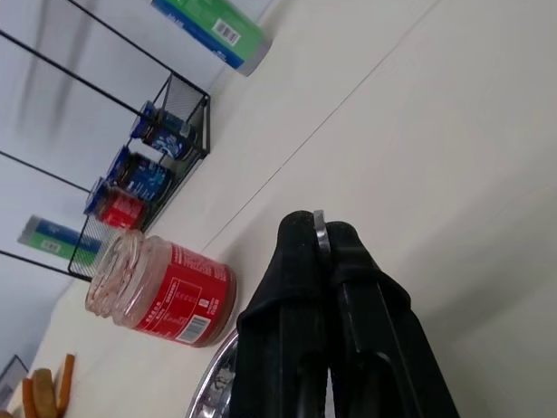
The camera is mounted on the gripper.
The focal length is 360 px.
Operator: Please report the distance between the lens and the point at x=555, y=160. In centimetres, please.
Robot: about 12 centimetres
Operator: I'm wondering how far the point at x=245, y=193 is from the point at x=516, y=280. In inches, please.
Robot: about 9 inches
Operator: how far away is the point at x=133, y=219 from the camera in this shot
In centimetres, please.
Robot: about 55 centimetres
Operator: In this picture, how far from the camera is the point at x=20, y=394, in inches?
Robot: about 19 inches
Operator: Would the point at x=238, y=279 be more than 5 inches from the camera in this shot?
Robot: yes
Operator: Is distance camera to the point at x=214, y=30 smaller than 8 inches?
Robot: no
